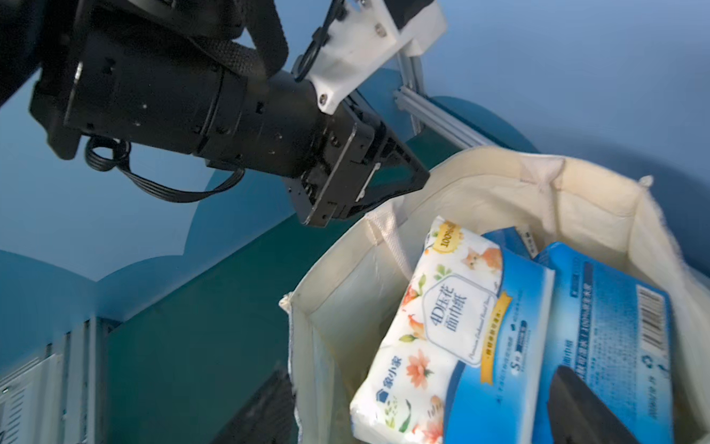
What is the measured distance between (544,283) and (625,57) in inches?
11.72

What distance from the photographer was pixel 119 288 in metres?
0.733

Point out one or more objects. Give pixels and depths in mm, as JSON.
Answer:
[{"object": "top pack", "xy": [453, 341], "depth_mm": 209}]

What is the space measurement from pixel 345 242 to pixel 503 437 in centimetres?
16.2

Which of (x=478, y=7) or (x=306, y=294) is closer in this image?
(x=306, y=294)

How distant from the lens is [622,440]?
0.065 m

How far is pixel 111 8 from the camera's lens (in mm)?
143

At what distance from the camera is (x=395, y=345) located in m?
0.208

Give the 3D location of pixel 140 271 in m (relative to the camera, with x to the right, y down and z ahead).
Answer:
(-0.380, 0.080, 0.728)

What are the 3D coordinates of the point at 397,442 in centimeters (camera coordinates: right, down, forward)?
(2.3, 10.5, 18.9)

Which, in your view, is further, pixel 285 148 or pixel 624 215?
pixel 624 215

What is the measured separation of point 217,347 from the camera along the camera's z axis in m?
0.640

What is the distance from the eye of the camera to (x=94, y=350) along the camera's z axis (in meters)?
0.709

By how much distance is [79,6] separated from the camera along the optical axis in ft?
0.442

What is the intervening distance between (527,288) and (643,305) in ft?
0.304

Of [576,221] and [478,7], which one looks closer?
[576,221]

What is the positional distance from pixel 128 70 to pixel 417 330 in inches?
7.09

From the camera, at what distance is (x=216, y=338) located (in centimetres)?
65.2
